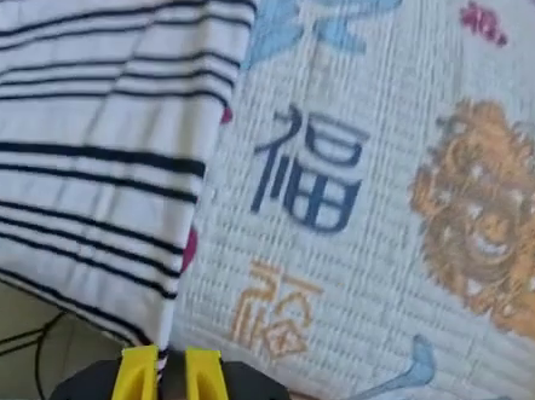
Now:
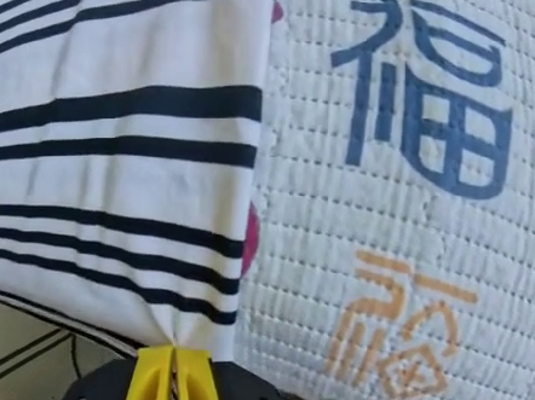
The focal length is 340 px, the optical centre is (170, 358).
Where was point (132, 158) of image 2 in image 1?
[129, 191]
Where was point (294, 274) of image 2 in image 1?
[214, 272]
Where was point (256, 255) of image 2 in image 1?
[193, 259]
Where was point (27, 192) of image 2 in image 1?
[54, 202]
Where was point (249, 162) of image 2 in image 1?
[193, 203]
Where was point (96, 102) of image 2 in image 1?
[112, 152]
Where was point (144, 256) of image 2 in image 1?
[125, 252]
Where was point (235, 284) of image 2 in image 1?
[177, 274]
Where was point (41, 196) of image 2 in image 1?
[64, 205]
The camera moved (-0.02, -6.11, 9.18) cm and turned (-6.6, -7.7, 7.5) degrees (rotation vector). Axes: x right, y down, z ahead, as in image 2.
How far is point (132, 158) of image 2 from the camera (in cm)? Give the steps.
Same point in image 1: (129, 191)
Lens distortion: too large to triangulate
Depth ≈ 14.5 cm
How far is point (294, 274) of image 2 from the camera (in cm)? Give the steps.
Same point in image 1: (214, 272)
Lens distortion: too large to triangulate
Depth ≈ 14.0 cm
